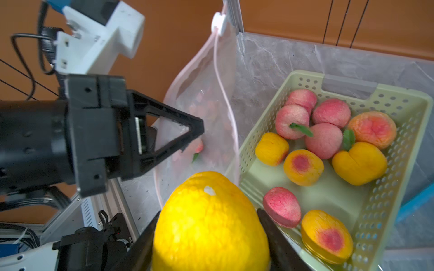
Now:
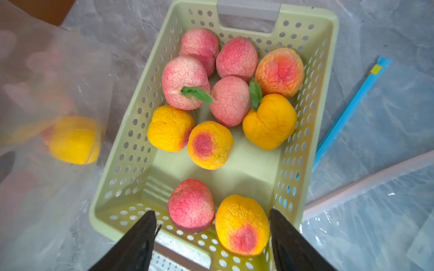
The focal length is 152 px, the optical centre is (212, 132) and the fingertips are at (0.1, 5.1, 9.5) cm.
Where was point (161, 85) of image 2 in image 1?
[272, 119]
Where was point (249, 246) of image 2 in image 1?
[335, 246]
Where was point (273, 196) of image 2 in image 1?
[357, 224]
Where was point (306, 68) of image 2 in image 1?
[399, 129]
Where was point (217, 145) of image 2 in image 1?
[313, 166]
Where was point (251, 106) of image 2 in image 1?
[342, 147]
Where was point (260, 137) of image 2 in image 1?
[350, 170]
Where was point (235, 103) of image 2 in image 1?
[331, 141]
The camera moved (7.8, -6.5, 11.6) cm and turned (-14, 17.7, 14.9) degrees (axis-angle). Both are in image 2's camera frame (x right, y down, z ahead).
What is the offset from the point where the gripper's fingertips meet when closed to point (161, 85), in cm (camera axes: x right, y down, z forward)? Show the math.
Same point in image 1: (272, 119)
Lens distortion: small
With the camera's turn undone = (272, 119) rotated by (14, -17.7, -14.9) degrees = (214, 73)
Shift in x = 214 - 161 = 53 px
Pixels from centre = 214 - 212 = 2 px
Depth = (focal length * move right - pixels from centre * move ahead) / shift = (152 * 7.8 - 2 * 11.6) / 53 = (1185.6 - 23.2) / 53 = 1162.4 / 53 = 21.9 cm
Right of the camera ≈ -7.2 cm
Down from the camera ≈ -6.2 cm
Offset = (right, down, depth) - fingertips = (-7.2, -6.2, 21.9) - (0.1, 5.1, 9.5) = (-7.3, -11.3, 12.4) cm
Between the fingers? no
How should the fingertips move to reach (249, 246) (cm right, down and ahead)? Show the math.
Same point in image 1: (335, 246)
Lens distortion: small
With the camera's turn undone = (335, 246) rotated by (14, -17.7, -14.9) degrees = (277, 163)
Shift in y = 163 - 246 = -83 px
Pixels from centre = 163 - 132 = 31 px
Depth = (focal length * move down - pixels from centre * move ahead) / shift = (152 * (-6.5) - 31 * 11.6) / (-83) = (-988 - 359.6) / (-83) = -1347.6 / (-83) = 16.2 cm
Right of the camera ≈ 4.0 cm
Down from the camera ≈ 11.3 cm
Offset = (right, down, depth) - fingertips = (4.0, 11.3, 16.2) - (0.1, 5.1, 9.5) = (3.9, 6.2, 6.7) cm
Between the fingers? no
